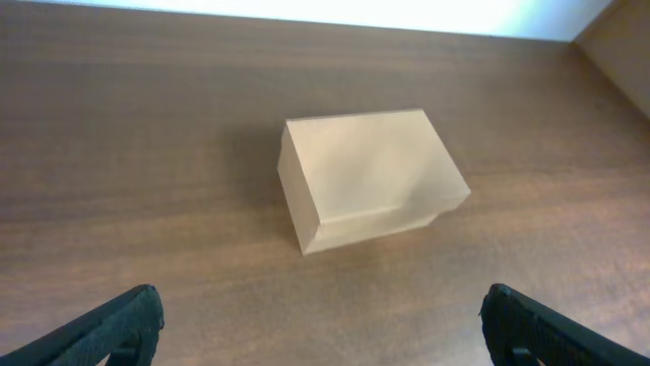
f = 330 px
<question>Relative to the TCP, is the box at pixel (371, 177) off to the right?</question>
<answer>yes</answer>
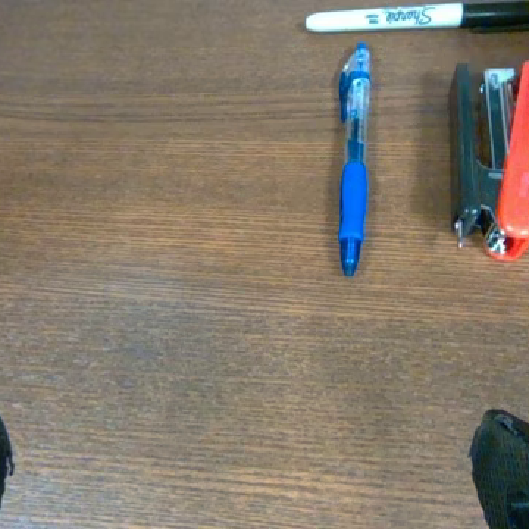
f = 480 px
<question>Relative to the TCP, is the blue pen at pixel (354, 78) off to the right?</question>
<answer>yes</answer>
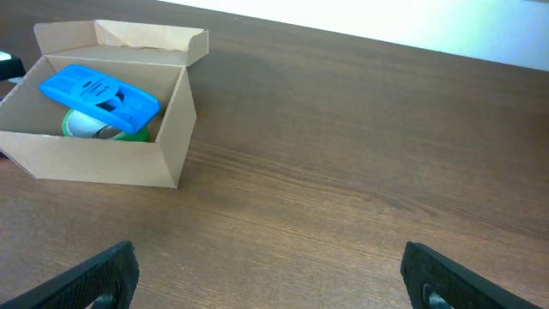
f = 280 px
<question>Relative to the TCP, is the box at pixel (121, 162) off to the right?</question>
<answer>no</answer>
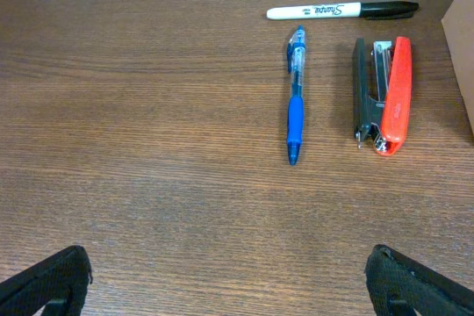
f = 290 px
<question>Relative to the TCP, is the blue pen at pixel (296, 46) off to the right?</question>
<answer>yes</answer>
